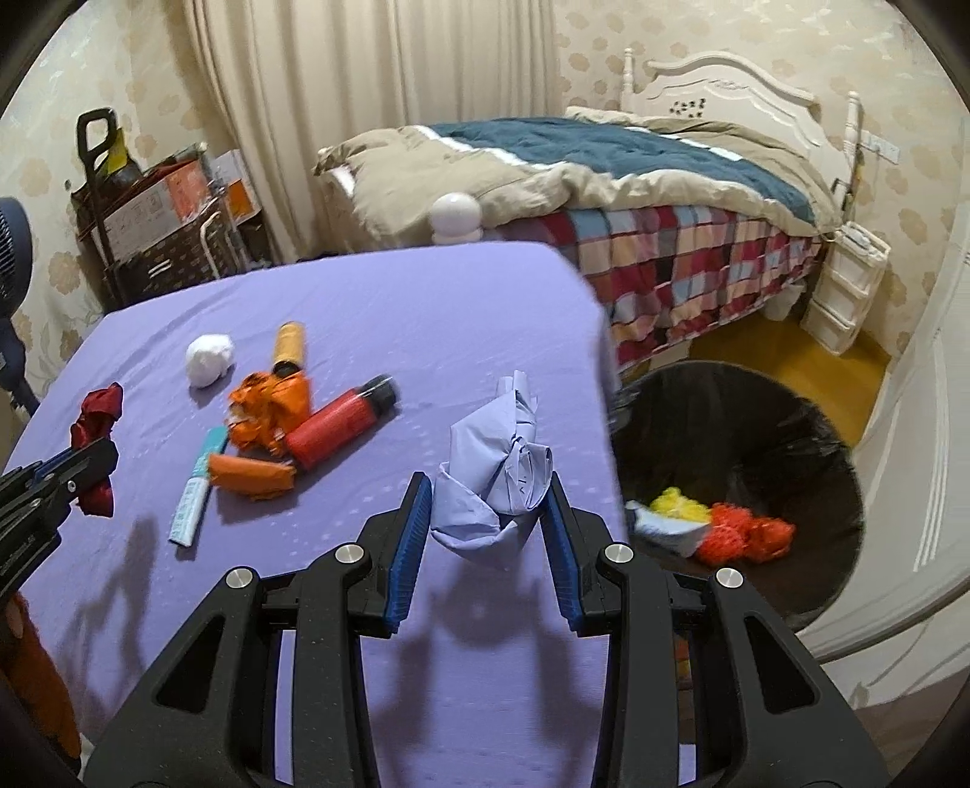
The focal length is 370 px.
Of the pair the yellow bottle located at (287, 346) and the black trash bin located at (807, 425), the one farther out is the black trash bin.
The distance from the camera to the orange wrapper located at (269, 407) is 18.3 cm.
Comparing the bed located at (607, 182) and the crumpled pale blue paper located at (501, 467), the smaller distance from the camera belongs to the crumpled pale blue paper.
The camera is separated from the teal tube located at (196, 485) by 16.5 cm.
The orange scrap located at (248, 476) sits 15.7 cm from the camera.
